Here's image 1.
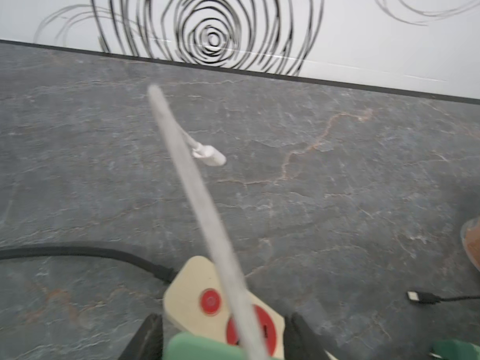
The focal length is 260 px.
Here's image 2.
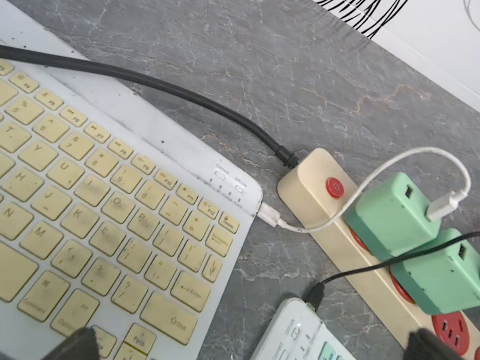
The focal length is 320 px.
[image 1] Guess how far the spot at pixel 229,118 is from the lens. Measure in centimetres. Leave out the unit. 33.3
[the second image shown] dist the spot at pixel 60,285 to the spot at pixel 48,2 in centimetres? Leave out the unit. 19.2
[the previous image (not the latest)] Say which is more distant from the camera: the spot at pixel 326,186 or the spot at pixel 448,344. spot at pixel 326,186
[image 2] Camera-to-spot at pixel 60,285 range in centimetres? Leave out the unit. 16.5
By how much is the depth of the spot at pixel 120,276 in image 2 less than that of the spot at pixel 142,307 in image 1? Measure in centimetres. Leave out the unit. 3.1
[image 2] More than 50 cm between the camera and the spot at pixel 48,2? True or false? False
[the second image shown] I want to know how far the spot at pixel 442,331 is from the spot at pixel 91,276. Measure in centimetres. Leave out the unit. 23.4
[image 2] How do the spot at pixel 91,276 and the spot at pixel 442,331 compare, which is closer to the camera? spot at pixel 91,276
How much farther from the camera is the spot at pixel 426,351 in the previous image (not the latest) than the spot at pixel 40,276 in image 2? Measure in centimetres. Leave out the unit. 7.8
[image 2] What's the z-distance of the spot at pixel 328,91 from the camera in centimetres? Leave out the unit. 34.7
